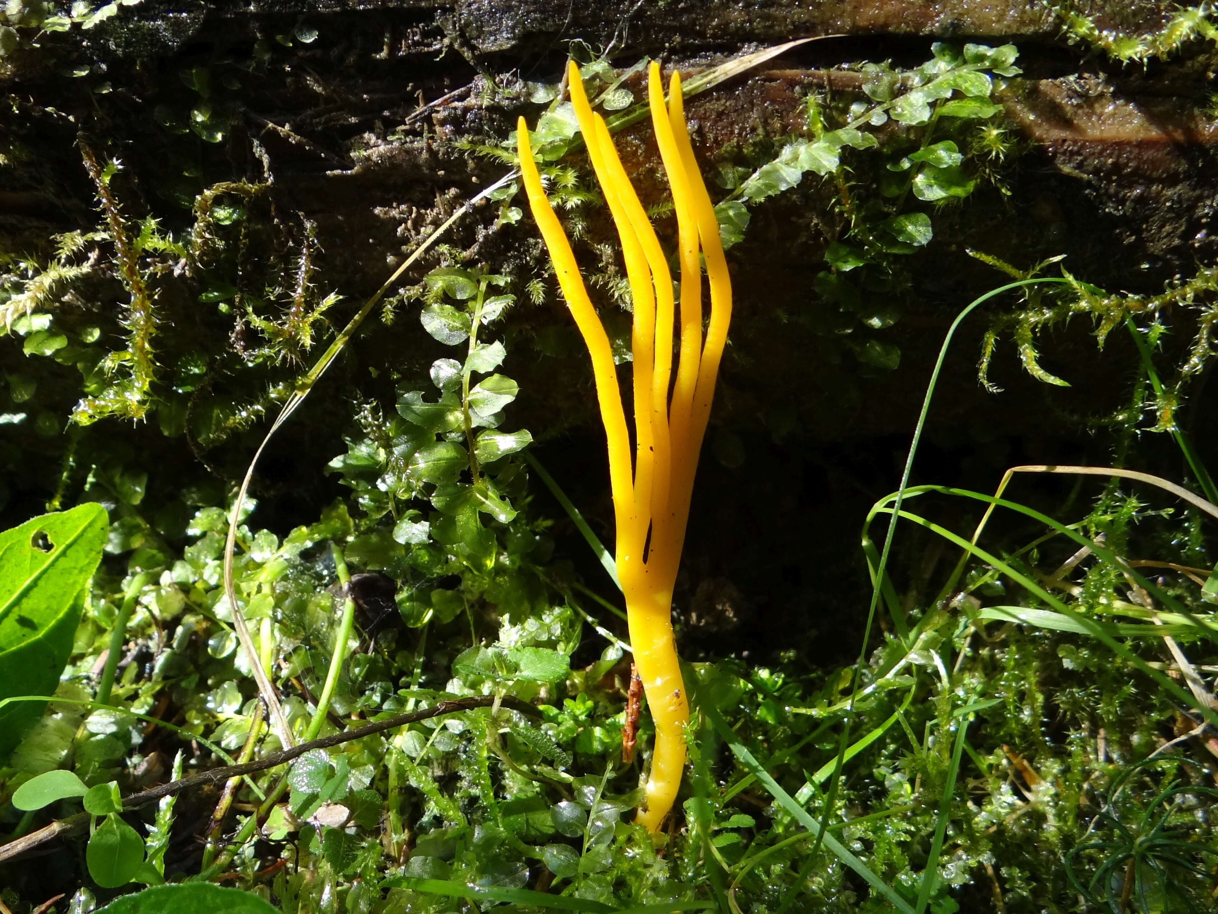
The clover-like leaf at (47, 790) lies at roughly 4.1 in from the camera.
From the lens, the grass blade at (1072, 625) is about 4.2 in away.
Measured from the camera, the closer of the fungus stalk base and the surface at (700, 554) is the fungus stalk base.
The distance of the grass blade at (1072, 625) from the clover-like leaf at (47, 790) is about 4.2 in.
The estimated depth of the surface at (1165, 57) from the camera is 4.3 in.
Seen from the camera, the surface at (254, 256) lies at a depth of 4.9 in.
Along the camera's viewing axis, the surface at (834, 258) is 4.5 in out.
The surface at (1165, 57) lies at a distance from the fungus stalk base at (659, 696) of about 3.4 in.
